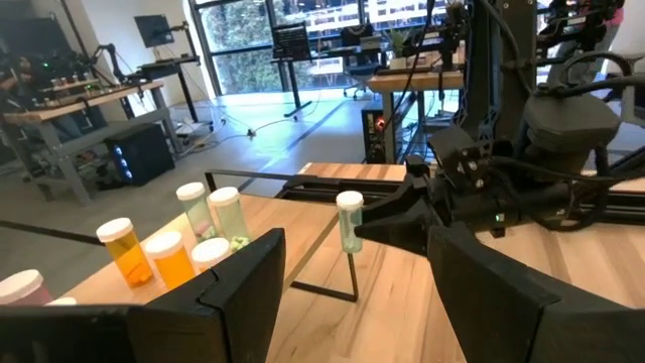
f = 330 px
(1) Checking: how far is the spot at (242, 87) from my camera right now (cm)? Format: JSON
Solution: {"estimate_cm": 503.2}
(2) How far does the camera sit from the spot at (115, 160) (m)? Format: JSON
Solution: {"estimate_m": 2.977}
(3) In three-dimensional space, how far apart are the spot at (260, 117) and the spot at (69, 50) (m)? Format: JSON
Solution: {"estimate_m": 2.111}
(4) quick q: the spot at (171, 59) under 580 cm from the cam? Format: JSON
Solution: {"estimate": true}
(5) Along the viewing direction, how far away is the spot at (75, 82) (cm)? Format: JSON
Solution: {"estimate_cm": 303.3}
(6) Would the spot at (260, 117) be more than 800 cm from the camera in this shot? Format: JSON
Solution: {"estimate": false}
